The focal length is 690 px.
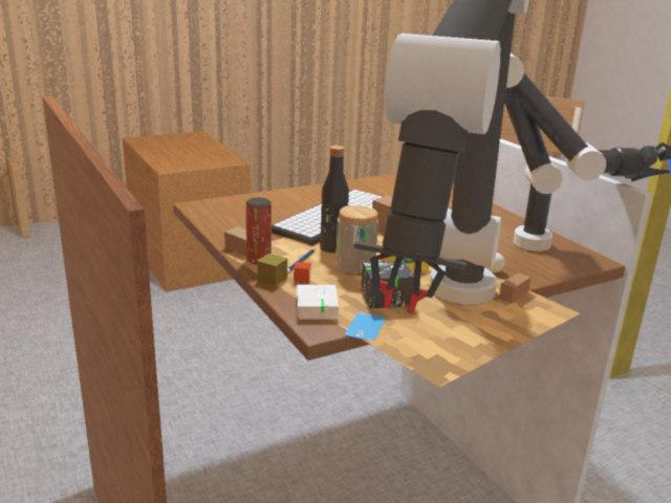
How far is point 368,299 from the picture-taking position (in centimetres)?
129.7

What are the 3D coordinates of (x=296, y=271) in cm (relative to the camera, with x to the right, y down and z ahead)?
(-7.8, 4.1, 137.5)

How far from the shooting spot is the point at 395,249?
76.9 centimetres

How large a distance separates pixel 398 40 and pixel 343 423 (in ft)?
5.718

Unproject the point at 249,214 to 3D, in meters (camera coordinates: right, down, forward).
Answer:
(-0.176, -0.076, 1.410)

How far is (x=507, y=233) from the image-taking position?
5.486 feet

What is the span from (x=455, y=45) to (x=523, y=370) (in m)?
1.322

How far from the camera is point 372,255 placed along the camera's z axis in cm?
141.6

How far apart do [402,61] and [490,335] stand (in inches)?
25.05

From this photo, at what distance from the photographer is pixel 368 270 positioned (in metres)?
1.299

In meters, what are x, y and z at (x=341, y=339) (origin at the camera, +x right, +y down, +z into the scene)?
(0.010, 0.151, 1.194)

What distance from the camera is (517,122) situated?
1473mm

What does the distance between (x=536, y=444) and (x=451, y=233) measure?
2.859 ft

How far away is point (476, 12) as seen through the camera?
33.19 inches

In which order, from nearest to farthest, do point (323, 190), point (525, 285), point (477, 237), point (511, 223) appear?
point (477, 237) < point (525, 285) < point (323, 190) < point (511, 223)

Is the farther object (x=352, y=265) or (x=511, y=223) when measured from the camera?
(x=511, y=223)

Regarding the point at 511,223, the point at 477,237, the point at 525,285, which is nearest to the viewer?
the point at 477,237

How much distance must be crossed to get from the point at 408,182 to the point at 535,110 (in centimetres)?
78.5

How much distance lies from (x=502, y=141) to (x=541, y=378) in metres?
0.629

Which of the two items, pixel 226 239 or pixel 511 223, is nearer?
pixel 226 239

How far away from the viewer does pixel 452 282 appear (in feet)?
4.368

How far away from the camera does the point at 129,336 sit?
1.066 m

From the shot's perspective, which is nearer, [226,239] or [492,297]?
[492,297]
